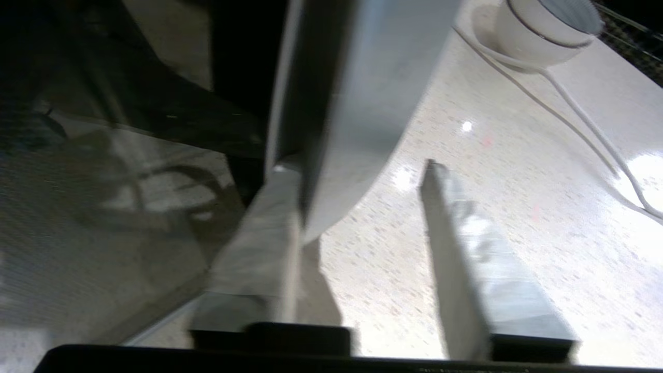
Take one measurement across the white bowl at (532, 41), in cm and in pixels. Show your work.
Real span ≈ 8.8 cm
Edge pixels: (496, 20), (565, 60)
Span in the image = sqrt((565 - 496)^2 + (60 - 20)^2) = 80 px
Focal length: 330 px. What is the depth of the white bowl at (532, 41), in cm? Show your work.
Depth = focal length * real span / span in the image = 330 * 8.8 / 80 = 36.3 cm
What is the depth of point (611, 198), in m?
0.363
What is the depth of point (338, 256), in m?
0.259
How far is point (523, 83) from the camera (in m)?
0.403
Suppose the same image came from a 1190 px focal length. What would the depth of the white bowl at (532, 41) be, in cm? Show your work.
Depth = focal length * real span / span in the image = 1190 * 8.8 / 80 = 130.9 cm
